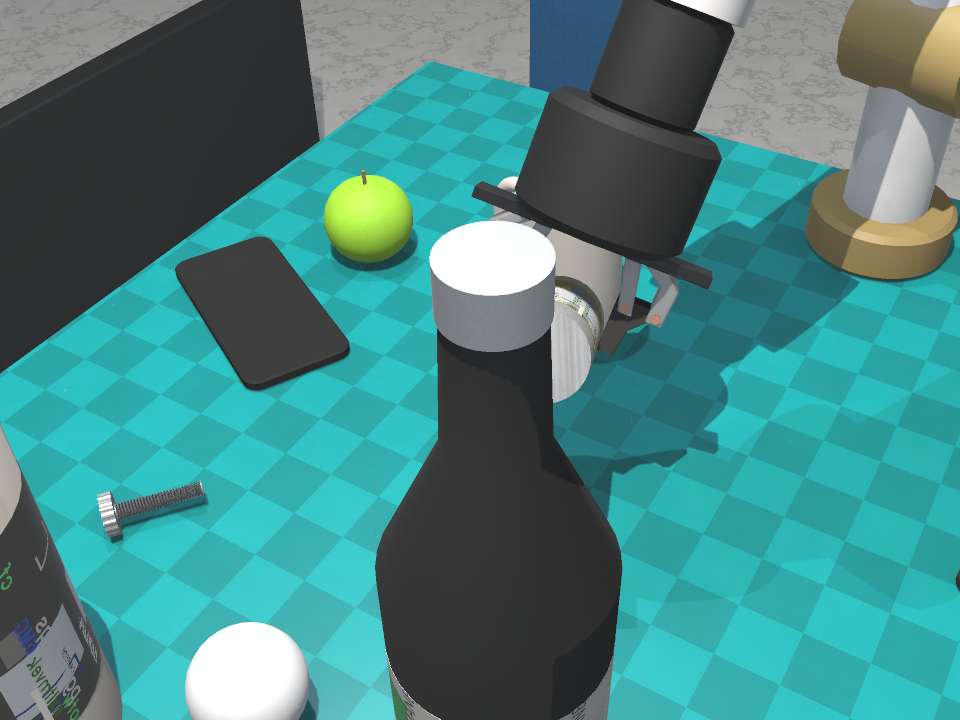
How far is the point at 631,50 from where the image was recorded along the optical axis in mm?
460

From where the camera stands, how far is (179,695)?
0.509 meters

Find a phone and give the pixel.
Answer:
[261,312]

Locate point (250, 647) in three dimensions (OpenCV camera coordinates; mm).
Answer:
(-99, 124, 464)

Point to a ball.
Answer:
(247,676)

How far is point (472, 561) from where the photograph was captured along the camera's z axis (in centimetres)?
29.4

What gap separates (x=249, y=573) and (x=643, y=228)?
10.68 inches

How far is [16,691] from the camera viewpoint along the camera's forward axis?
41.8 centimetres

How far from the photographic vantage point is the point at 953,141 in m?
2.605

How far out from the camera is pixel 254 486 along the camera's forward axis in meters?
0.606

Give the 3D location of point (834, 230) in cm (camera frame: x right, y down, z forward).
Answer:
(23.9, -8.7, 72.8)

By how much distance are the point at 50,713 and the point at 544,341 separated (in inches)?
11.73

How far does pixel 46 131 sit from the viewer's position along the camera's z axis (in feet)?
5.658

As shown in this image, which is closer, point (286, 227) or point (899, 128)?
point (899, 128)

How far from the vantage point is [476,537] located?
11.49 inches

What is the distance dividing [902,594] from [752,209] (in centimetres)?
34.6

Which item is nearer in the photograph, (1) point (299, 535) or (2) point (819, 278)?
(1) point (299, 535)

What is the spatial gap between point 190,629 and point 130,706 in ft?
0.152

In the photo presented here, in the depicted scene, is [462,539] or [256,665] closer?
[462,539]
